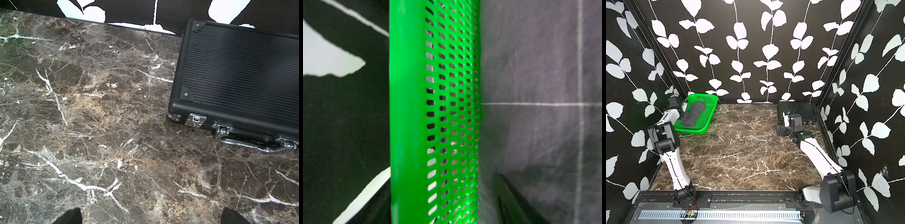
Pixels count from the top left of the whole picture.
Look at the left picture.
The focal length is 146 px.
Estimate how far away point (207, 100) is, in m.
0.239
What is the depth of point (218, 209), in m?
0.241
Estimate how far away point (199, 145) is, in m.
0.277
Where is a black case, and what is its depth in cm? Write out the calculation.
Pixel: (258, 77)
Endpoints: (260, 150), (277, 34)
Size in the image = √((277 - 260)² + (150 - 34)²) = 117 px
Actual size ≈ 21.7 cm
Distance from the camera = focal length · actual size / size in the image = 146 · 21.7 / 117 = 27.1 cm
